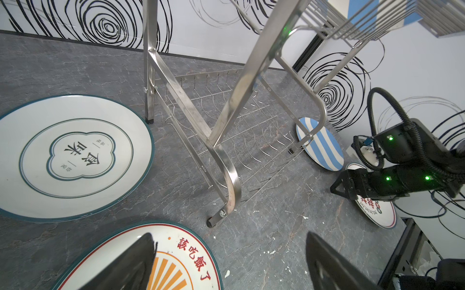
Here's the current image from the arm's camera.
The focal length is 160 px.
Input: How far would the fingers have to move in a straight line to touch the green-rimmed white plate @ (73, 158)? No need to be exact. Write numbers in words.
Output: twenty-nine centimetres
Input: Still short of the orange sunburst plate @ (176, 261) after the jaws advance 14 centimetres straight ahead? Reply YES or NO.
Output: NO
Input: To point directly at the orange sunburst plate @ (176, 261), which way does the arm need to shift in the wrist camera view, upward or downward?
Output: down
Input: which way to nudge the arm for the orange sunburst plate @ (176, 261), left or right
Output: left
